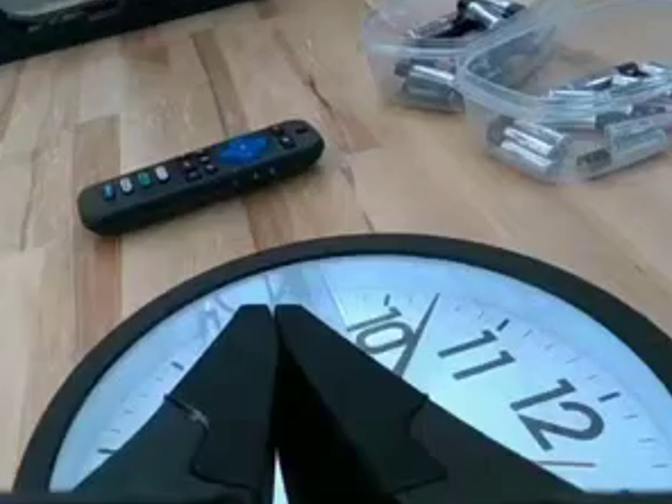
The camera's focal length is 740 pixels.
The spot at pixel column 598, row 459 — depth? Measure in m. about 0.208 m
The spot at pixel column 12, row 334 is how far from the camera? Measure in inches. about 13.0 in
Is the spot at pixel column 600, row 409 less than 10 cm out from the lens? no
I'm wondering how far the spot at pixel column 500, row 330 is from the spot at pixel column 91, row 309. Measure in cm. about 19.0 cm
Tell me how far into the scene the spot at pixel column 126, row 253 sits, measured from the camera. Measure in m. about 0.374 m
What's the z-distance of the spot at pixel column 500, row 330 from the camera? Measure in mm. about 251 mm
